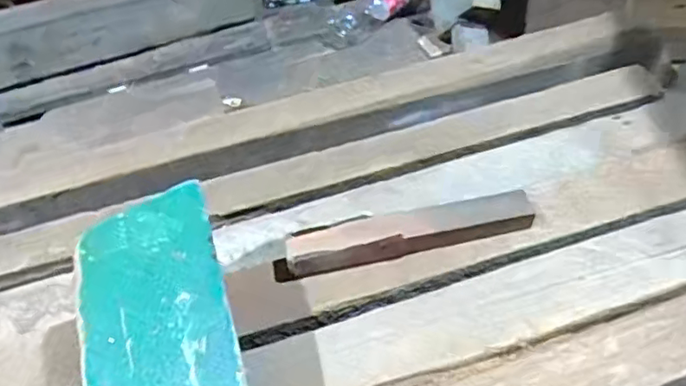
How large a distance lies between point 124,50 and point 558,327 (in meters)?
0.97

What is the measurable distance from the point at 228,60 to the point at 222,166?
17.63 inches

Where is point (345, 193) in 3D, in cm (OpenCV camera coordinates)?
(0.3, 0.0, 65.3)

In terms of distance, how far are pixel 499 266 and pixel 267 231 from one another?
23.7 cm

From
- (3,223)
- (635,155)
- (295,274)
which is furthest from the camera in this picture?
(3,223)

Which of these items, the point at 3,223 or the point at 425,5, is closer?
the point at 3,223

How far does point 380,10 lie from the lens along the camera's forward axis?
1.16 m

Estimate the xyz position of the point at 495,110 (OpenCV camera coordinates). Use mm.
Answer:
(185, -100, 736)

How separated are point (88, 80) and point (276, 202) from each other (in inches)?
26.05

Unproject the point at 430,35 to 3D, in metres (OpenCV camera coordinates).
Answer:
(0.155, -0.278, 1.071)

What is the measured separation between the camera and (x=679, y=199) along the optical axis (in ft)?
1.95

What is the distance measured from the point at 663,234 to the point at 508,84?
1.055ft

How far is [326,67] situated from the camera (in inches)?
43.03

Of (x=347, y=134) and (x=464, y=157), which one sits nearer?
(x=464, y=157)

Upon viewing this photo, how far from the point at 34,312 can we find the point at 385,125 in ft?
1.43

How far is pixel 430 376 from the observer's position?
49.1 cm

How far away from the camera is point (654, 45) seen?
2.820 ft

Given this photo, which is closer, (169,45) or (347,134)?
(347,134)

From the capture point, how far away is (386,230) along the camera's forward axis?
1.844ft

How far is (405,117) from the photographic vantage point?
773 millimetres

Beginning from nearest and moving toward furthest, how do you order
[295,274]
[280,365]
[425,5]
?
[280,365], [295,274], [425,5]

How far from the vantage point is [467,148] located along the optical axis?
0.69m

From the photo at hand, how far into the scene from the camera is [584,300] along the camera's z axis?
20.61 inches
